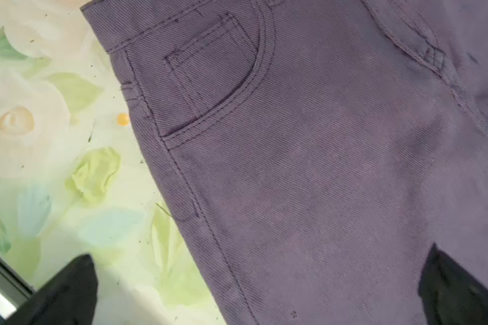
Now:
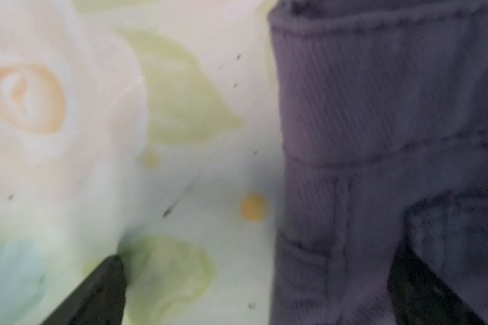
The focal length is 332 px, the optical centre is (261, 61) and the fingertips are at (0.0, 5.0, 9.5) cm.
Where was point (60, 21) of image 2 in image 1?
[19, 86]
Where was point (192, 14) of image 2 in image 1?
[68, 59]
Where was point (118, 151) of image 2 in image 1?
[60, 125]
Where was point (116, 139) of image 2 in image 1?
[57, 120]
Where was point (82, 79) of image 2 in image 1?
[36, 103]
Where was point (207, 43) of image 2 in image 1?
[77, 66]
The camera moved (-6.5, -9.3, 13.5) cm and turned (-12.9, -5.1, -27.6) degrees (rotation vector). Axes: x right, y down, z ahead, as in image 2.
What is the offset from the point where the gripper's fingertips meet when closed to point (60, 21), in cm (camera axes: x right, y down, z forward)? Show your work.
Match in image 1: (19, 86)
Lens distortion: small
Corrected for the turn = (19, 86) rotated by (12.9, 5.1, 27.6) degrees = (84, -93)
Disparity in y = -93 - 21 = -114 px
Pixels from centre = -93 - 61 = -154 px
Depth = (focal length * move down - pixels from centre * move ahead) / disparity = (332 * (-9.3) - (-154) * 13.5) / (-114) = (-3087.6 - (-2079)) / (-114) = -1008.6 / (-114) = 8.8 cm
Right of the camera = (x - centre x) * depth / focal length = (60 - 261) * 8.8 / 332 = -5.3 cm
Down from the camera = (y - centre y) * depth / focal length = (21 - 61) * 8.8 / 332 = -1.1 cm
From the fingertips = (right, down, depth) - fingertips = (-5.3, -1.1, 8.8) - (0.0, 5.0, 9.5) = (-5.3, -6.1, -0.7) cm
Would closing now pinch that exact spot? no
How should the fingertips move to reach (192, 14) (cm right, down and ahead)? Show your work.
Match in image 1: (68, 59)
Lens distortion: small
Corrected for the turn = (68, 59) rotated by (12.9, 5.1, 27.6) degrees = (136, -97)
Disparity in y = -97 - 14 = -111 px
Pixels from centre = -97 - 61 = -158 px
Depth = (focal length * move down - pixels from centre * move ahead) / disparity = (332 * (-9.3) - (-158) * 13.5) / (-111) = (-3087.6 - (-2133)) / (-111) = -954.6 / (-111) = 8.6 cm
Right of the camera = (x - centre x) * depth / focal length = (192 - 261) * 8.6 / 332 = -1.8 cm
Down from the camera = (y - centre y) * depth / focal length = (14 - 61) * 8.6 / 332 = -1.2 cm
From the fingertips = (right, down, depth) - fingertips = (-1.8, -1.2, 8.6) - (0.0, 5.0, 9.5) = (-1.8, -6.2, -0.9) cm
Would closing now pinch that exact spot? no
